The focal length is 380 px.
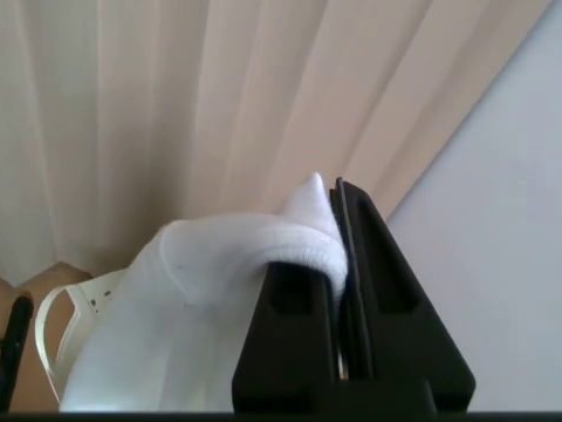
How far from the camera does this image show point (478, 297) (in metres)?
0.789

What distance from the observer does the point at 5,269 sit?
0.958 m

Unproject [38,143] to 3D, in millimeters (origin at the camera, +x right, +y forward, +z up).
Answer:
(-457, 735, 127)

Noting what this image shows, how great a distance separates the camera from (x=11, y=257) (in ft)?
3.080

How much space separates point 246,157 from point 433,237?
19.01 inches

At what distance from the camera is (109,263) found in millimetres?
1041

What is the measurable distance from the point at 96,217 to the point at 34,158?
19.4 centimetres

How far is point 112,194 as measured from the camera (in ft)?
2.855

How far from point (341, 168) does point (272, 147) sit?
19.0cm

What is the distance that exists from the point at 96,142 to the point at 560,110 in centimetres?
83.9

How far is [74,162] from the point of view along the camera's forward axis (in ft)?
2.524

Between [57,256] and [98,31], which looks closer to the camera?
[98,31]

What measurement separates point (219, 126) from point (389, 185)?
1.520 feet

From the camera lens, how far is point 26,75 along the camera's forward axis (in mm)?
630

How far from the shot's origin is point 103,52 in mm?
619

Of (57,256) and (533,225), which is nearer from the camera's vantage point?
(533,225)

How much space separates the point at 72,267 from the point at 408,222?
2.971 feet

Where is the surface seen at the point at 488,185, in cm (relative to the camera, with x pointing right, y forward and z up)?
(42.6, 75.4, 5.1)

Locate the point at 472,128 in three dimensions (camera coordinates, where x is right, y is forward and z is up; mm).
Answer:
(406, 783, 175)

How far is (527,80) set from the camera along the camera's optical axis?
2.174ft

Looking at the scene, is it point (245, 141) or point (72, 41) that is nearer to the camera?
point (72, 41)
